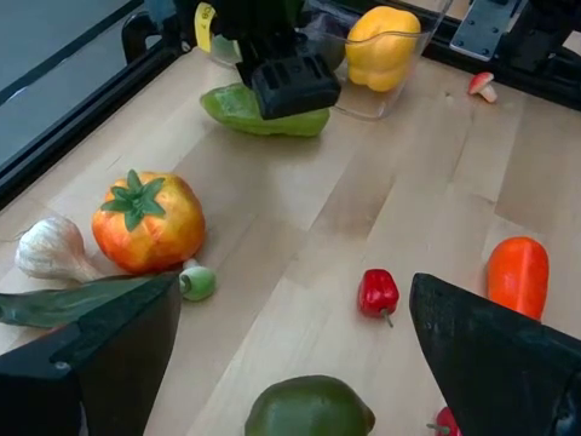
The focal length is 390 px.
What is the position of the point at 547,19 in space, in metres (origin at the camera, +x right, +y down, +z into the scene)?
(0.272, -0.210, 0.433)

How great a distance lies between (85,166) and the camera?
359mm

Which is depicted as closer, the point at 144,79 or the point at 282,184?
the point at 282,184

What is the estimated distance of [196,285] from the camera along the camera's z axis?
0.929 ft

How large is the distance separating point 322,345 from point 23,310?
21.0 cm

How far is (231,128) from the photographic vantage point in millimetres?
403

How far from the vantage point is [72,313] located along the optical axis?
25.3 cm

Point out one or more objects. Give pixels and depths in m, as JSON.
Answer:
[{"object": "dark green round fruit", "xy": [310, 406], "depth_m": 0.224}, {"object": "garlic bulb", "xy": [52, 247], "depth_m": 0.268}, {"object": "green cucumber", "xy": [55, 302], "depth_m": 0.255}]

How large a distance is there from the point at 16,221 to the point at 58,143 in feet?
0.275

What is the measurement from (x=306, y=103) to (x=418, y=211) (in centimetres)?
16.2

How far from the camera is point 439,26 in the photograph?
522 millimetres

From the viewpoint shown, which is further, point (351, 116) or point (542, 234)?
point (351, 116)

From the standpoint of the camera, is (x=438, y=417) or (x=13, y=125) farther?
(x=13, y=125)

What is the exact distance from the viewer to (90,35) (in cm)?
185.7

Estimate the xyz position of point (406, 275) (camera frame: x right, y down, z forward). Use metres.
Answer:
(0.095, 0.048, 0.330)

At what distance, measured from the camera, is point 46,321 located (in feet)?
0.821

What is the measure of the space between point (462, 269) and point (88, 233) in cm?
31.7

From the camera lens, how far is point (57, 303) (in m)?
0.255
